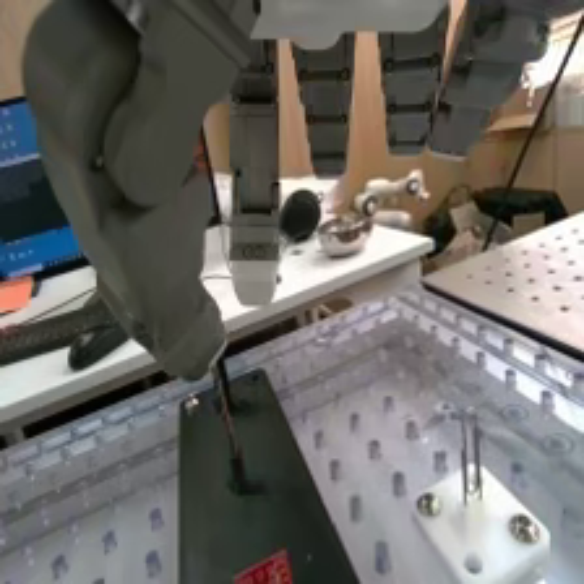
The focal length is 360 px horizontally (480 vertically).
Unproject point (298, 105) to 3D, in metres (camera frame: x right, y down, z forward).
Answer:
(0.016, -0.928, 2.372)

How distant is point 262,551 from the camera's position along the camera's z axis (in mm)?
154

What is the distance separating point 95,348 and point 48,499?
0.393m

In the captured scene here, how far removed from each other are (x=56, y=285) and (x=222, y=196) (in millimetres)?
682

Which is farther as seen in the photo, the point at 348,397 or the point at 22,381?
the point at 22,381

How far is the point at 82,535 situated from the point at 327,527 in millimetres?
143

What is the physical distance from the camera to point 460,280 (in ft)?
1.192

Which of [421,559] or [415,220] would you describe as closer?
[421,559]

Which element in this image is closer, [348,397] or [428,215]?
[348,397]

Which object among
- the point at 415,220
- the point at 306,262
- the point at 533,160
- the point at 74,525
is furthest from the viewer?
the point at 415,220

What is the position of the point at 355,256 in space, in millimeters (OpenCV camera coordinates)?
(122, -52, 733)

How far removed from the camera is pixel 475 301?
319mm

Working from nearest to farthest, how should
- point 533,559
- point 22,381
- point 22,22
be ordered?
point 533,559
point 22,381
point 22,22

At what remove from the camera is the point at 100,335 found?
600 mm

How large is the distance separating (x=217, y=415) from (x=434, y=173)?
304.4 centimetres

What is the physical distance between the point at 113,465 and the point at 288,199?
2.560 ft

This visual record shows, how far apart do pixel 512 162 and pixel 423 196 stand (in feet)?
2.254

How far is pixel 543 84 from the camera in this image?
2.530 m

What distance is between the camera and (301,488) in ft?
0.583

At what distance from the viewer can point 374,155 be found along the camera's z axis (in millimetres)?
2675

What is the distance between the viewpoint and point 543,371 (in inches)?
8.74

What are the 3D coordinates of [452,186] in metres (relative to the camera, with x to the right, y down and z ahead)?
(1.323, -0.665, 3.012)

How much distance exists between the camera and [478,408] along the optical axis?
21.0cm
